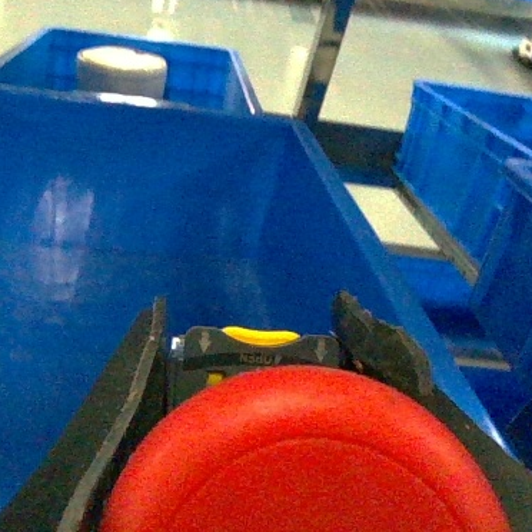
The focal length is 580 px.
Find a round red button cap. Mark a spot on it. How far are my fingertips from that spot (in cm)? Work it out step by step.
Where the fingertips would meet: at (244, 332), depth ≈ 10.0 cm
Round red button cap: at (282, 449), depth ≈ 6.1 cm
Forward = object depth - fingertip depth = 6.1 - 10.0 = -3.9 cm
Right of the fingertips ≈ 0.1 cm
Down from the fingertips ≈ 0.4 cm
Straight-line distance = √(forward² + right² + down²) = √((-3.9)² + 0.1² + 0.4²) = 3.9 cm
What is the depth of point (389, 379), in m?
0.066
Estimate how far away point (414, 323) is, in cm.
31.8
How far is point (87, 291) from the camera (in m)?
0.575
